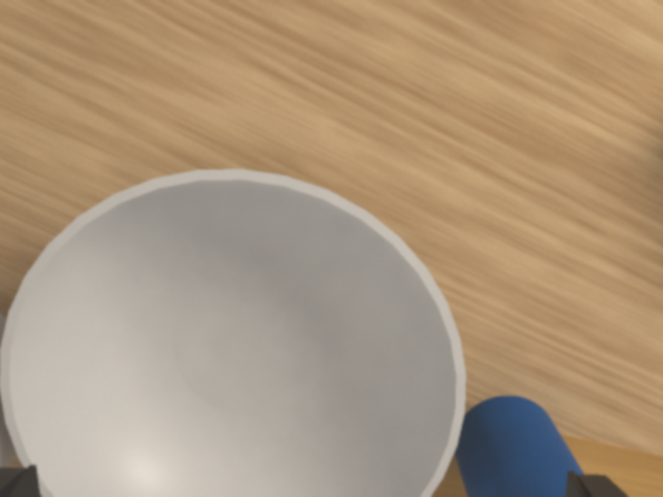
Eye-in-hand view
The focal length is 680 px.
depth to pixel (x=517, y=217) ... 24.0 cm
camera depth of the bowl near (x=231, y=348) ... 24.9 cm
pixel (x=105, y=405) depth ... 24.3 cm
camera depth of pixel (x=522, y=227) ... 24.1 cm
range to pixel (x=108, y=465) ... 24.0 cm
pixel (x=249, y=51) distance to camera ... 22.6 cm
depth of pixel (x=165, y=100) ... 23.0 cm
